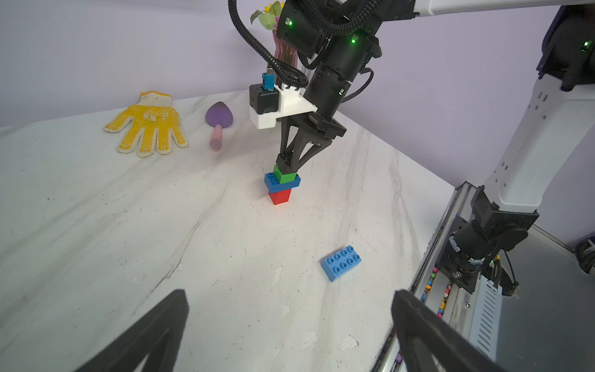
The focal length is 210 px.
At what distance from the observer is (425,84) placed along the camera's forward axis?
0.66 m

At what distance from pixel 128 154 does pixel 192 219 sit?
8.13 inches

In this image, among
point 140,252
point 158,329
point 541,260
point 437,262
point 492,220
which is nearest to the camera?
point 158,329

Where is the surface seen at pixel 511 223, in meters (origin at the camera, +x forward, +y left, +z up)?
(0.353, -0.370, -0.065)

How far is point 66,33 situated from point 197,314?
0.55m

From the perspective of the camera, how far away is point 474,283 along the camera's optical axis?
403mm

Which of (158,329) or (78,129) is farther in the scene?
(78,129)

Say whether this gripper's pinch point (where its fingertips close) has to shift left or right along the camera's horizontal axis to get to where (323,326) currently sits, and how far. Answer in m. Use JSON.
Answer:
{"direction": "right", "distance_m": 0.043}

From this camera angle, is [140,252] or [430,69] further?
[430,69]

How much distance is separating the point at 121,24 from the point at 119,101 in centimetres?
16.3

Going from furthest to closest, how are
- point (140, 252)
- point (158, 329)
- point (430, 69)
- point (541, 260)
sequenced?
point (430, 69)
point (541, 260)
point (140, 252)
point (158, 329)

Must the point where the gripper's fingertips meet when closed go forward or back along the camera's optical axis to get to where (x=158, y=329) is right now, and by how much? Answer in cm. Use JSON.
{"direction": "back", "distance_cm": 2.3}

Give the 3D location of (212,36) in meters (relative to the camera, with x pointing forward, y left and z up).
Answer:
(0.592, 0.229, 0.390)

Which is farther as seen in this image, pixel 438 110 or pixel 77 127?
pixel 438 110

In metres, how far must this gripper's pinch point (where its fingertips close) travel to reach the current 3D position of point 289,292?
0.25

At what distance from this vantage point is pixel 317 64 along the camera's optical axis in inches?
12.13

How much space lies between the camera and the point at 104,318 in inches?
9.74

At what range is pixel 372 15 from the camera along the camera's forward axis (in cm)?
24.6

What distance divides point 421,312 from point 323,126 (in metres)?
0.25

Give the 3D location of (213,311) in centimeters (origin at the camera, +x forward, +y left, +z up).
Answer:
(27.9, 10.7, -16.0)

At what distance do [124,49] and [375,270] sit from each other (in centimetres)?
70.0

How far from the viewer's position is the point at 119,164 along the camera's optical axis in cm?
40.1

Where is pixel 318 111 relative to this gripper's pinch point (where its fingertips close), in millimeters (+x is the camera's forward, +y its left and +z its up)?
(219, -37, 152)

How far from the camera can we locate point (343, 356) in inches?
10.98

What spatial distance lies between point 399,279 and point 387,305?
0.196 ft

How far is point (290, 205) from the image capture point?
0.44 m

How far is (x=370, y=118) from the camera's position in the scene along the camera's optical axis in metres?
0.81
